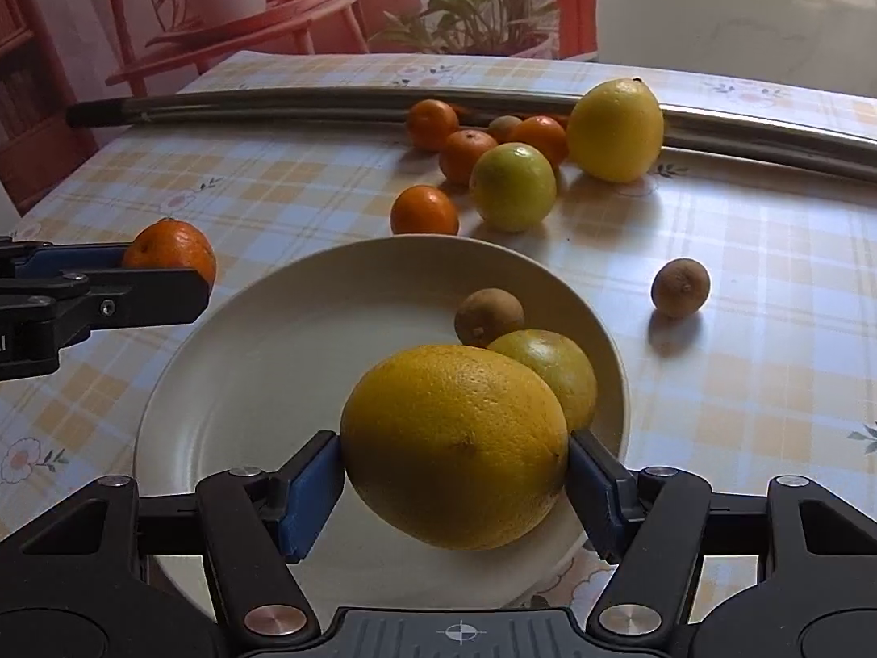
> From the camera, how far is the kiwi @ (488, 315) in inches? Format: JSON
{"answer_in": 10.2}
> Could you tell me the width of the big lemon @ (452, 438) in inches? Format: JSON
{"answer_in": 1.9}
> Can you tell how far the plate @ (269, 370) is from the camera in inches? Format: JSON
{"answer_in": 11.4}
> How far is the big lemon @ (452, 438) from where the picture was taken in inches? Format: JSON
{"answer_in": 4.7}
